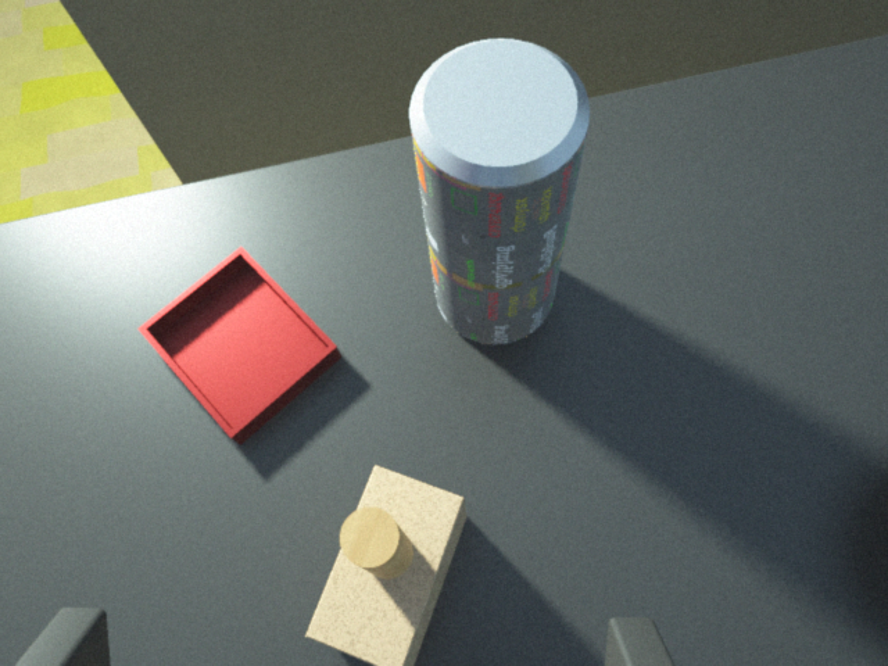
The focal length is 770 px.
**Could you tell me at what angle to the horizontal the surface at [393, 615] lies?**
0°

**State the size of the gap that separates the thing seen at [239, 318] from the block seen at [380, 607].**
6 cm

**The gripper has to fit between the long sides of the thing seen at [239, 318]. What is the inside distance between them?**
5 cm

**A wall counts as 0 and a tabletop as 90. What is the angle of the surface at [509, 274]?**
0°

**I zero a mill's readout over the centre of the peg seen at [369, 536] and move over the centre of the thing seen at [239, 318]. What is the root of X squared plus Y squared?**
12 cm

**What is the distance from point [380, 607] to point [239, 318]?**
15 cm

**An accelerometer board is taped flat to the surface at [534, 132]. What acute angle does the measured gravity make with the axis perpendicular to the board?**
0°

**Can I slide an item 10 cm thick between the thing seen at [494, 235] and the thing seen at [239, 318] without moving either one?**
nope

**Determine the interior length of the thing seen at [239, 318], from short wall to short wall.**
6 cm

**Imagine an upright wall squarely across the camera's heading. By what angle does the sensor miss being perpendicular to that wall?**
22°

